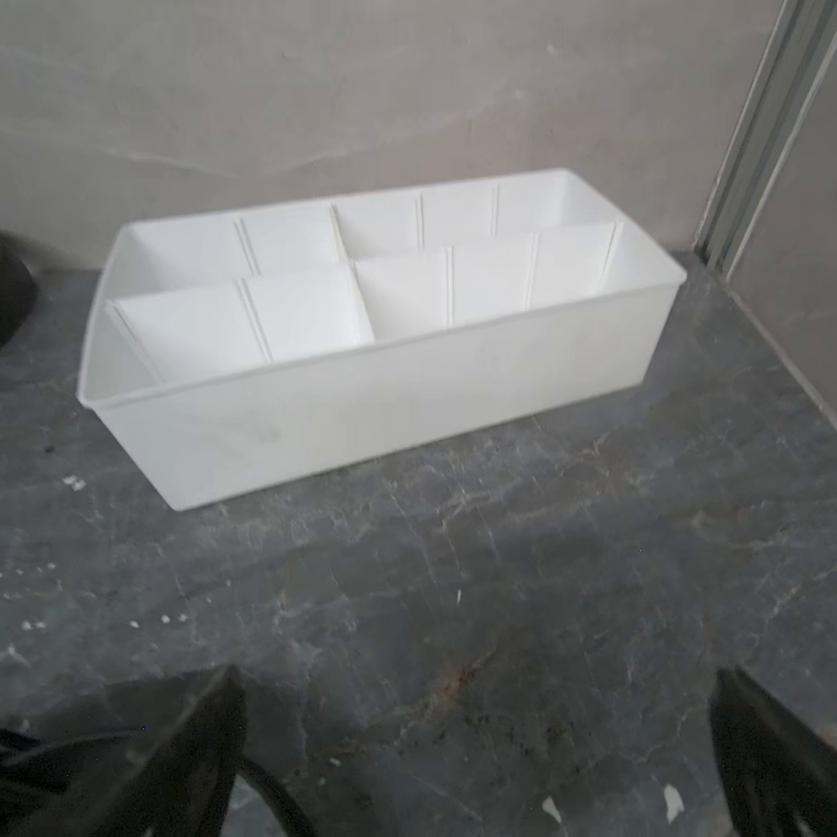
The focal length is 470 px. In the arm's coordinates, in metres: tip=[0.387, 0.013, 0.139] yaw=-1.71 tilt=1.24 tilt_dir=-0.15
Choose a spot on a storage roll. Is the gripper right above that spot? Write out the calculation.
Storage roll: pixel (10, 296)
Spot straight below the gripper: (479, 793)
Error right in the picture ~ -0.336 m
Error up in the picture ~ 0.253 m
Picture right, in the arm's axes = (cos(yaw), sin(yaw)) = (cos(-1.71), sin(-1.71)) = (-0.139, -0.990)
Picture up, in the arm's axes = (-sin(yaw), cos(yaw)) = (0.990, -0.139)
Move = error right * picture right + error up * picture up = -0.336 * (-0.139, -0.990) + 0.253 * (0.990, -0.139) = (0.297, 0.297) m
New position = tip + move = (0.387, 0.013) + (0.297, 0.297) = (0.684, 0.310) m
Distance to move = sqrt(0.297**2 + 0.297**2) = 0.420 m
Lined up (within 0.02 m)? 0.420 >= 0.02, so no
